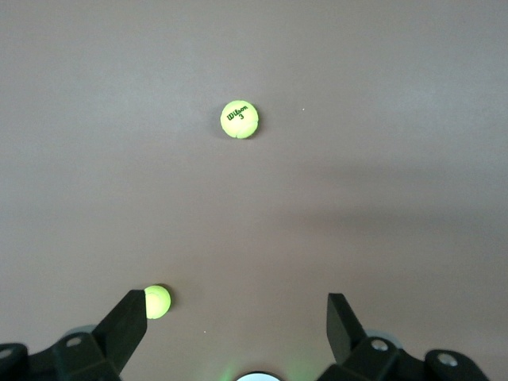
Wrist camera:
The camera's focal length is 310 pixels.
Any idea how wide the ball at pixel (239, 117) is? (Unit: centimetres) Number only.
6.8
Need depth of the ball at pixel (239, 117) from the camera. (Unit: centimetres) Number only.
54.0
